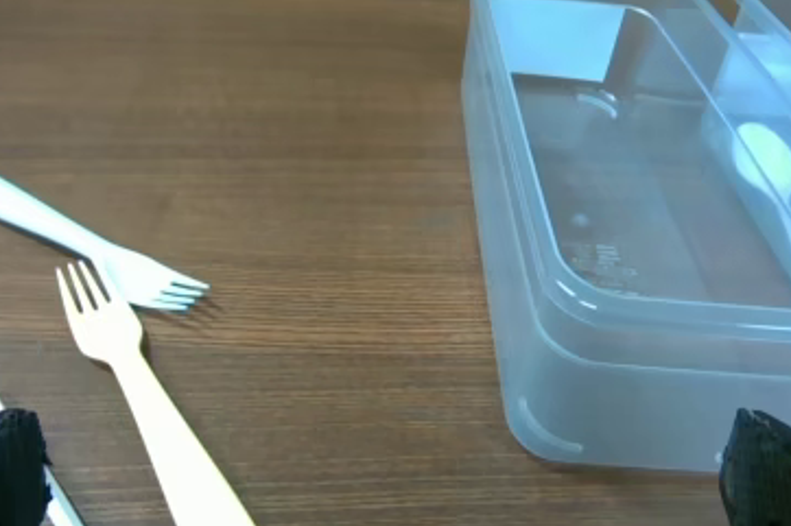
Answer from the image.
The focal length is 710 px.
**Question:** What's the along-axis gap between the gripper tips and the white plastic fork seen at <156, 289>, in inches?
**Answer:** 7.7 in along the approach axis.

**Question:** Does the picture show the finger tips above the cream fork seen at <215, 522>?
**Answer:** Yes.

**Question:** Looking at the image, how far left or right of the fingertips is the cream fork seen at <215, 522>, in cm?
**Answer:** Probably 5.8 cm left.

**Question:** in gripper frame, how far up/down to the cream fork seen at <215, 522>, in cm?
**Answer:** The gripper should go 13.4 cm down.

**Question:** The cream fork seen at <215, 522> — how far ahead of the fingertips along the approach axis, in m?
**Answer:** Close to 0.095 m.

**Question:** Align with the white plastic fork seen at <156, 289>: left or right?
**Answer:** Left.

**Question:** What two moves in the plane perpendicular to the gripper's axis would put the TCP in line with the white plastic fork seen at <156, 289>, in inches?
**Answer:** Move 4.1 in left and 4.2 in down.

